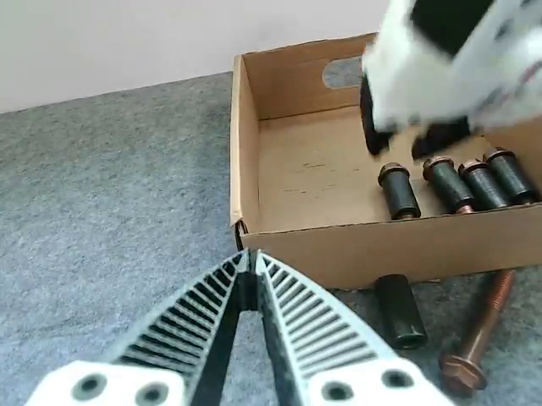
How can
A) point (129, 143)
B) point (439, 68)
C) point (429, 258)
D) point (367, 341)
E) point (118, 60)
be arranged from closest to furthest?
point (367, 341) → point (439, 68) → point (429, 258) → point (129, 143) → point (118, 60)

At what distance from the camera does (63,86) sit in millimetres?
409

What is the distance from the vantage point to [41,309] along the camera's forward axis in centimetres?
21.9

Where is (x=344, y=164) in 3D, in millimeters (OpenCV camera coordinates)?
(58, -25, 280)

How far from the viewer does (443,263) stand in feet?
0.65

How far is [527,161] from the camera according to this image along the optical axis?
233mm

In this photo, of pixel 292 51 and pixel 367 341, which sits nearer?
pixel 367 341

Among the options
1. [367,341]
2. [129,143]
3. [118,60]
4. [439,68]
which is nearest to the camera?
[367,341]

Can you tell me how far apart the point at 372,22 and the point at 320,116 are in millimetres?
146

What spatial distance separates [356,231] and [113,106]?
27.6 centimetres

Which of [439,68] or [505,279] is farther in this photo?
[505,279]

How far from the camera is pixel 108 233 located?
25.1 cm

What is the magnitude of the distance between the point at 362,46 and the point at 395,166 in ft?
0.34

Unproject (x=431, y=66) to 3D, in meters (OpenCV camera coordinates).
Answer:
(0.055, -0.044, 0.128)

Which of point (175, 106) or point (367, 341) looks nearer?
point (367, 341)

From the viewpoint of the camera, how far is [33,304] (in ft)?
0.73

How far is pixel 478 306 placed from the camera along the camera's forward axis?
0.642 ft

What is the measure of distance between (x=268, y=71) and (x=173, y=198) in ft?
0.40

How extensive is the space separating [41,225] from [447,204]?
264 mm

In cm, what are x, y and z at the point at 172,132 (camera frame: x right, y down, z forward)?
(-7.8, -5.5, 32.4)

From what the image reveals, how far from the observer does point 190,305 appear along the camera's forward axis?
0.321ft

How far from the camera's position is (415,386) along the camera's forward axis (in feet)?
0.23

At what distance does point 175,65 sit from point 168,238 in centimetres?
23.6
